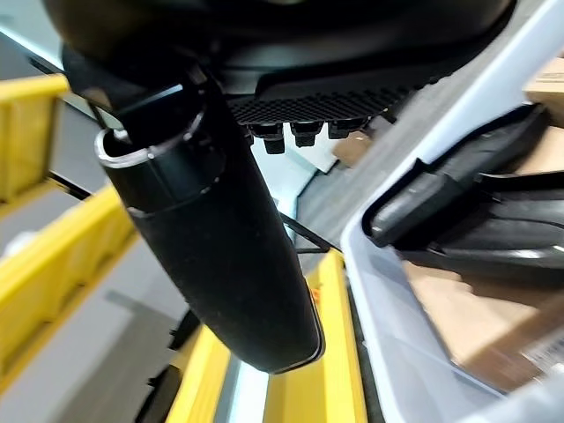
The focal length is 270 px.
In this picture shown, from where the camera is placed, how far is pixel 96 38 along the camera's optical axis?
45 millimetres

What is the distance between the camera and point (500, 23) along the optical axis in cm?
5.0

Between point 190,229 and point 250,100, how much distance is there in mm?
36

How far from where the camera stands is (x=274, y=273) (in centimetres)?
6.9

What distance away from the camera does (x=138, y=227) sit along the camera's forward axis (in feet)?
0.202

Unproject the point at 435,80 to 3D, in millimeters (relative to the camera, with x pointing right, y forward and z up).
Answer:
(35, 60, 32)

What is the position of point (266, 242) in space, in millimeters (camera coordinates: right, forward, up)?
(-4, 66, -6)

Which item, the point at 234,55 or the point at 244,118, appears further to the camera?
the point at 244,118

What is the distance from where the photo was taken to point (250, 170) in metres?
0.063

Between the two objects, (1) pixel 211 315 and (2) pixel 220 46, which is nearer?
(2) pixel 220 46

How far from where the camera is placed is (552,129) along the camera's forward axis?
0.326 meters

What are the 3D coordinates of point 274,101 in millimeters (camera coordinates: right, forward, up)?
(-2, 68, 31)

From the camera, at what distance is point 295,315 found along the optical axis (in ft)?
0.255

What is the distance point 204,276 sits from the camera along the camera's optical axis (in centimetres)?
6.4

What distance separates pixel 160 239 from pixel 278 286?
0.032 m

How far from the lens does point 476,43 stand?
0.051 m

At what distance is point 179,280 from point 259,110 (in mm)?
50

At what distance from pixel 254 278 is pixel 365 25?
57 mm

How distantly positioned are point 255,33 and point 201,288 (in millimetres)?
56
